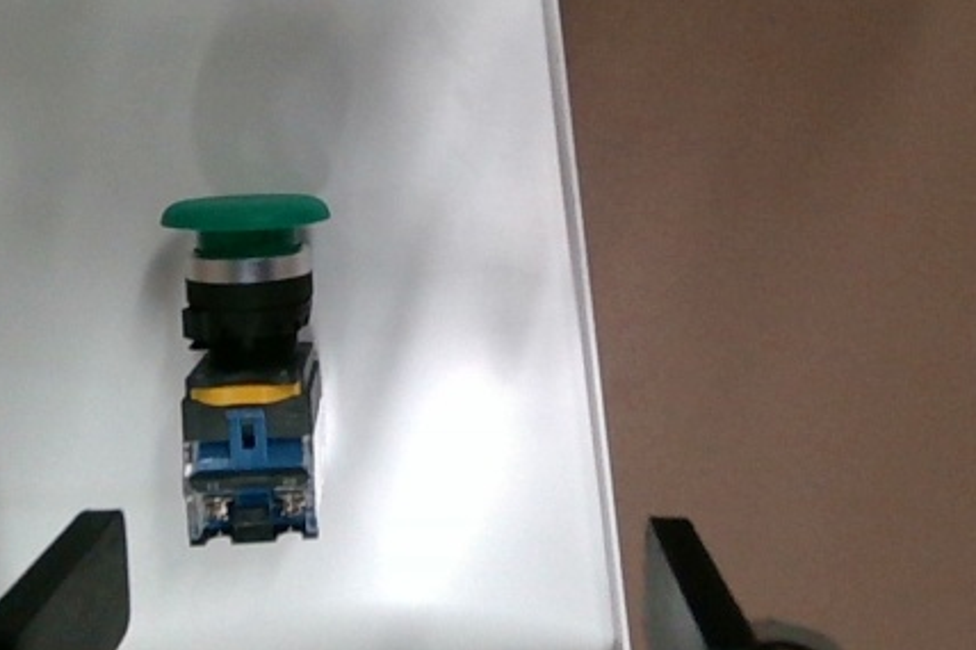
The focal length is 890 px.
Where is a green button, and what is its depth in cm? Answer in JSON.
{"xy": [247, 366], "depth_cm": 21.1}
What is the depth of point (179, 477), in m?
0.247
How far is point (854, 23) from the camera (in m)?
0.311
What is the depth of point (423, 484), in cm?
25.7
